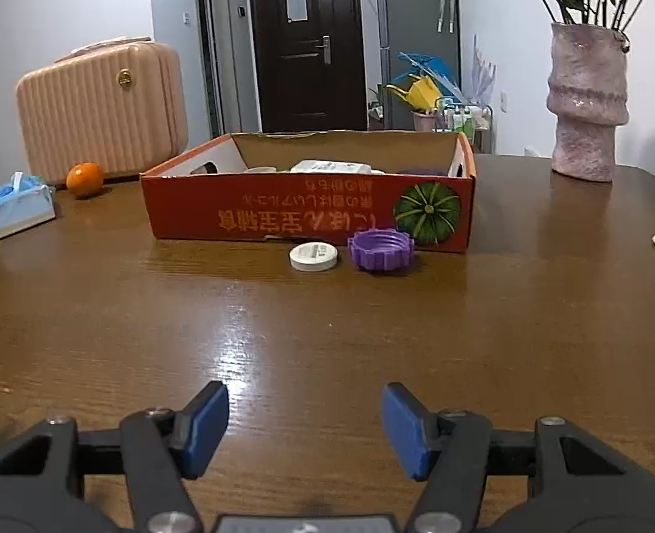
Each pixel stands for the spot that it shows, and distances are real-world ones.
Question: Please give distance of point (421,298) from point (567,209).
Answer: Approx. 30.0 centimeters.

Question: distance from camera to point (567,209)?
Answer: Approx. 50.5 centimeters.

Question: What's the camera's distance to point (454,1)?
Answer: Approx. 267.7 centimeters.

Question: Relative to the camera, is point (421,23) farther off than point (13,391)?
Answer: Yes.

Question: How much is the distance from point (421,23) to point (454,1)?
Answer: Approx. 29.5 centimeters.

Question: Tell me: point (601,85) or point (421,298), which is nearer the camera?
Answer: Point (421,298).

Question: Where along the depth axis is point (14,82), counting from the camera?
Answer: Approx. 271.3 centimeters.

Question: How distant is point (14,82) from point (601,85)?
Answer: Approx. 375.4 centimeters.

